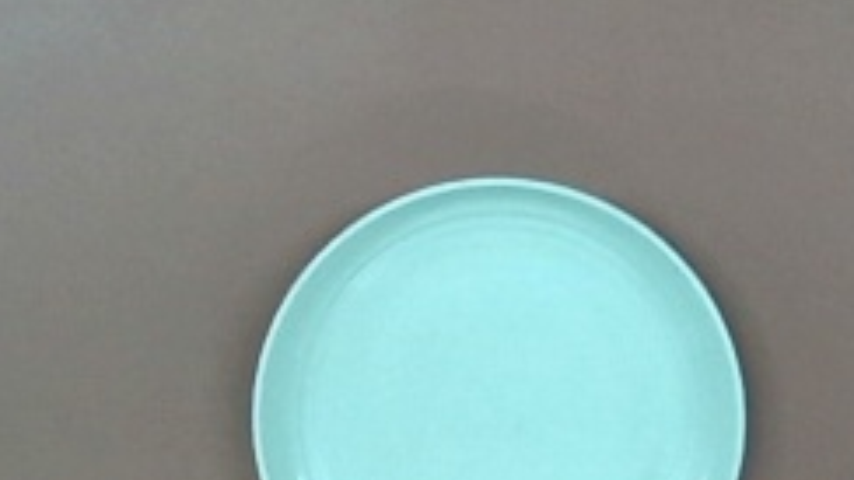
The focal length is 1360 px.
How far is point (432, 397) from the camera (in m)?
0.568
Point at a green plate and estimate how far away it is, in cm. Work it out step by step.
Position in the image: (502, 404)
Edges: (253, 420), (743, 420)
Size in the image = 743 - 253 = 490 px
True size: about 19.9 cm
Distance from the camera = focal length * true size / size in the image = 1360 * 19.9 / 490 = 55.2 cm
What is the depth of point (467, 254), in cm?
55.9
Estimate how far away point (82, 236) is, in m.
0.569
